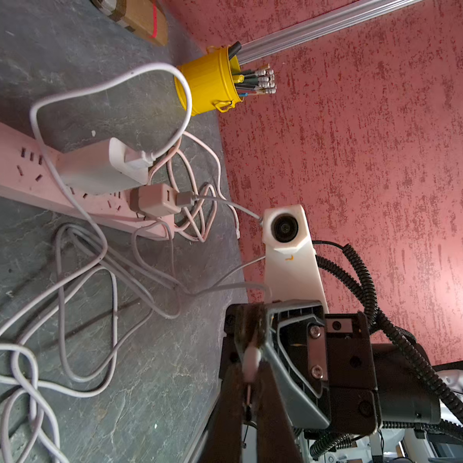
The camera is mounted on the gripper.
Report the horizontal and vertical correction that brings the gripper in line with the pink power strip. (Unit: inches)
6.9 in left and 1.7 in up

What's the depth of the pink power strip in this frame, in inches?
approximately 7.3 in

